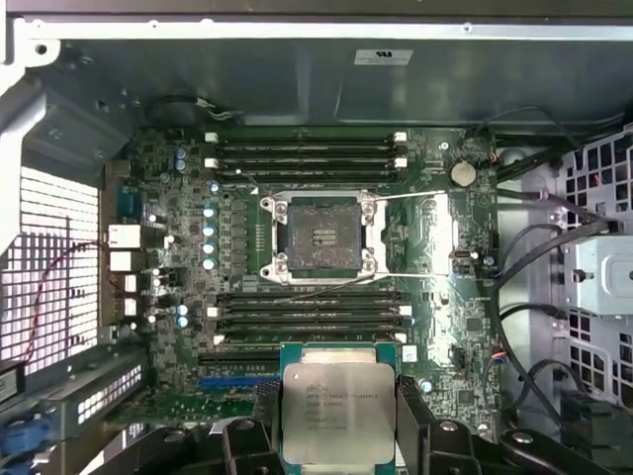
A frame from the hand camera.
If someone viewed this photo upside down, would the open socket look lower than the cpu to them?
(a) yes (b) no
=> a
Using a heat-style depth colormap where near is light and far is dark, would the cpu or the open socket be the lighter patch? Select the cpu or the open socket.
(a) the cpu (b) the open socket
=> a
